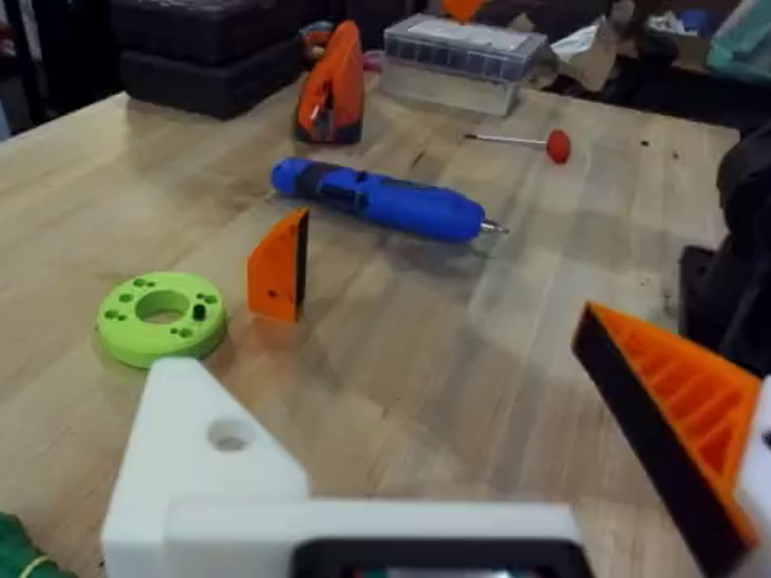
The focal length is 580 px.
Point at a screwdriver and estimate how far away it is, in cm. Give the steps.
Pixel: (379, 199)
Opposite edges: (271, 177), (503, 228)
Span in pixels = √((503 − 271)² + (228 − 177)²) = 238 px
Real span ≈ 22.2 cm
Depth = focal length × real span / span in pixels = 580 × 22.2 / 238 = 54.1 cm
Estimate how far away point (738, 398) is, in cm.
15.9
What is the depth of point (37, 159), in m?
0.63
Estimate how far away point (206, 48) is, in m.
0.69
